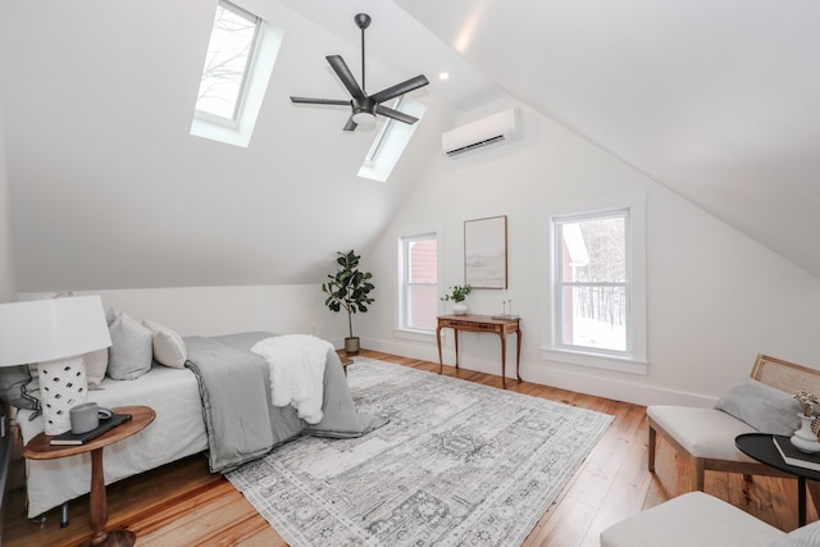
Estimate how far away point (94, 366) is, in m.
2.041
